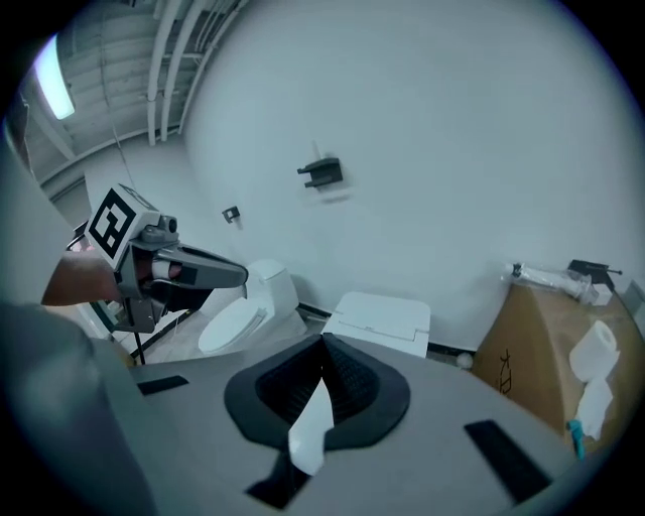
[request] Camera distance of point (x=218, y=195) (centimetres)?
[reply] About 142.9 centimetres
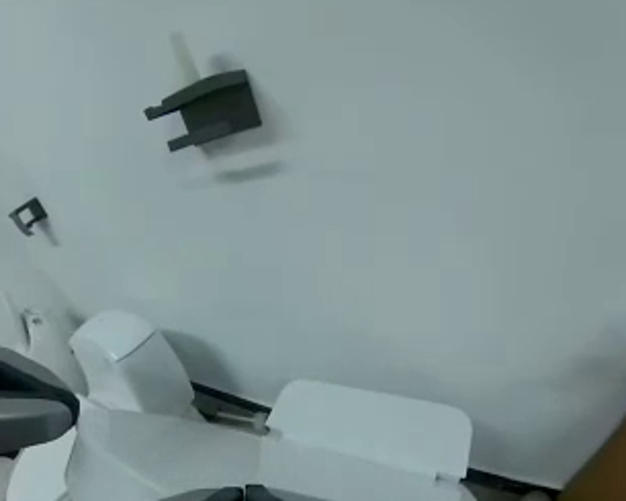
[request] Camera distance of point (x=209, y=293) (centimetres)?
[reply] About 84.7 centimetres
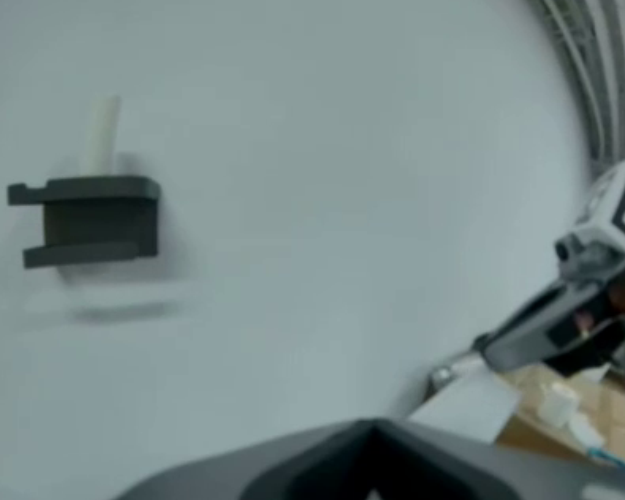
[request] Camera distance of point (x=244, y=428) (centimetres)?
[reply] About 40.1 centimetres
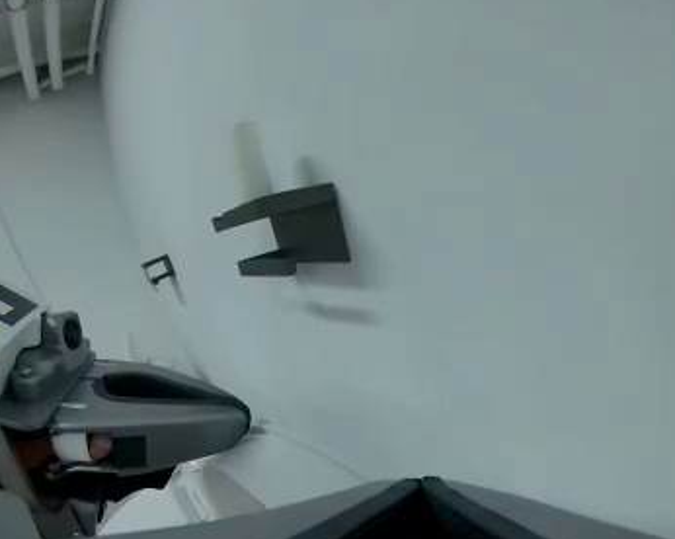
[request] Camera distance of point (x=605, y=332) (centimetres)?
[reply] About 16.6 centimetres
